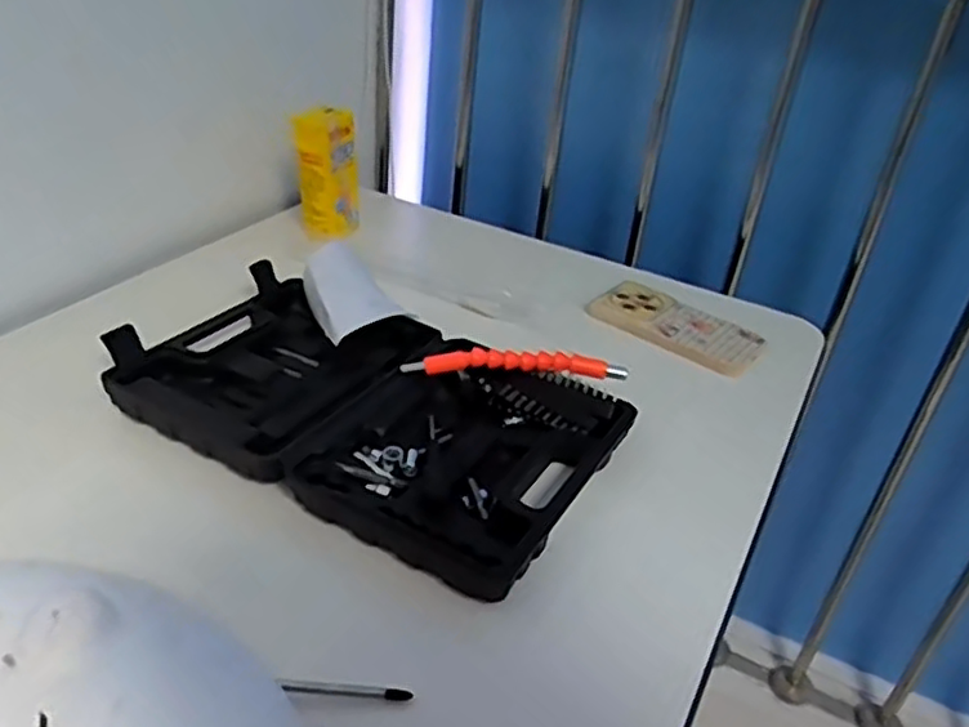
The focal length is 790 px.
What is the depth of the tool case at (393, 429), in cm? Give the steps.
Edges: (105, 333), (543, 552)
Real size ≈ 35.9 cm
Size in pixels = √((543 − 105)² + (552 − 333)²) = 490 px
Distance from the camera = focal length × real size ÷ size in pixels = 790 × 35.9 ÷ 490 = 57.9 cm
